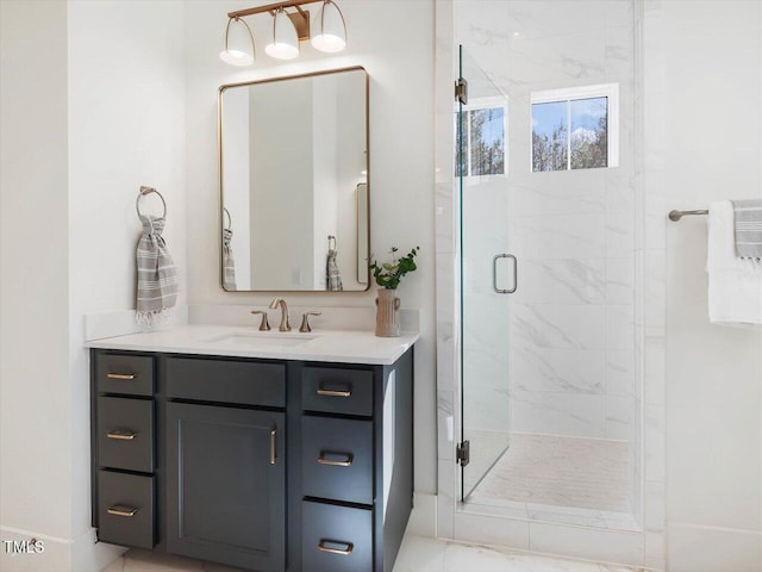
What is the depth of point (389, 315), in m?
1.839
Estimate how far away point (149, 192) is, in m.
2.018
